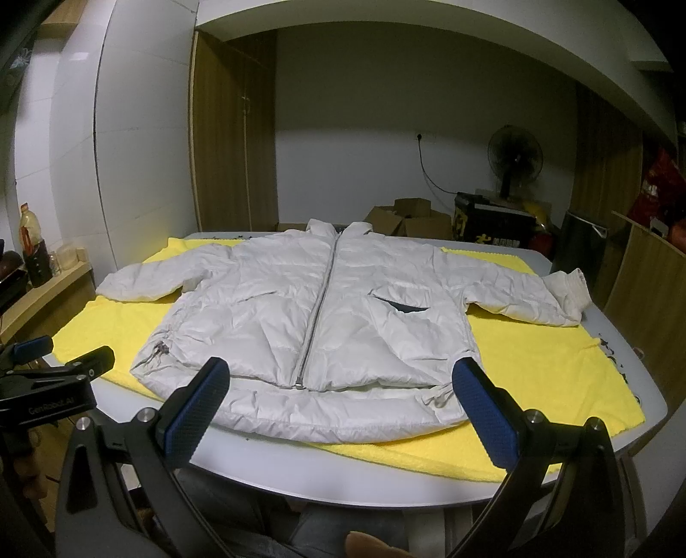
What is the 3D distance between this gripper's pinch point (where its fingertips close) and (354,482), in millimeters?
192

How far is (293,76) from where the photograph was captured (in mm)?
1588

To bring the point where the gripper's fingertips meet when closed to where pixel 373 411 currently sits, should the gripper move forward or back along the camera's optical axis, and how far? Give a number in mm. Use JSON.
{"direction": "forward", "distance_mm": 130}

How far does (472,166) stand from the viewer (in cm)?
174.4

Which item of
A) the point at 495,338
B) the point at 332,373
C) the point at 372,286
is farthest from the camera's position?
the point at 372,286

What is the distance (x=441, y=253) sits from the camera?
0.677 m

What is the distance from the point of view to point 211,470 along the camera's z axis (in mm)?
214

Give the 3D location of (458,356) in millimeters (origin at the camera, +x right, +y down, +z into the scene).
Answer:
(161, 104, 337)

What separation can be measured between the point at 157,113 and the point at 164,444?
42.80 inches

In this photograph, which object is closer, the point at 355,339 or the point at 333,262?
the point at 355,339

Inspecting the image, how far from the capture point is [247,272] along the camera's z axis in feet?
1.908

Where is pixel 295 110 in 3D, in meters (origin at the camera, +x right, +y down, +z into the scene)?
(-0.380, -1.337, 1.736)

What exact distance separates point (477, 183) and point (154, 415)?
2227 millimetres

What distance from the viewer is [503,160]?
145.0cm

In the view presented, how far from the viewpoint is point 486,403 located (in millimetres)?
76

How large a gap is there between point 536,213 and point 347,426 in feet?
6.497

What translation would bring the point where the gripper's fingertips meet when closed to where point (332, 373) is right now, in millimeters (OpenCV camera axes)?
(-16, 77, 186)

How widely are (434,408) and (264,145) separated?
1.944 metres

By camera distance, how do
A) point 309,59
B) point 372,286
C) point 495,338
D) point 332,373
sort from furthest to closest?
1. point 309,59
2. point 372,286
3. point 495,338
4. point 332,373

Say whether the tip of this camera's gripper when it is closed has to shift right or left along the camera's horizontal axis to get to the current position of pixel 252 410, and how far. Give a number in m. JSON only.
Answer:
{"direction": "left", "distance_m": 0.101}

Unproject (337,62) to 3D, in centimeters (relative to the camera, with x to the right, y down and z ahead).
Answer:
(-5.0, -167.4, 150.4)

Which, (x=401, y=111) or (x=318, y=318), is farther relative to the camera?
(x=401, y=111)

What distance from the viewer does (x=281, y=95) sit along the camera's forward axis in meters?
1.674

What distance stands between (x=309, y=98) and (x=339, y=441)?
7.055 ft

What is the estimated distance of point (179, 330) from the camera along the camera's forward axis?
38.7 centimetres

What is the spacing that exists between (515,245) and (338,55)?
6.330ft

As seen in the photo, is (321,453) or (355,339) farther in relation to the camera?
(355,339)
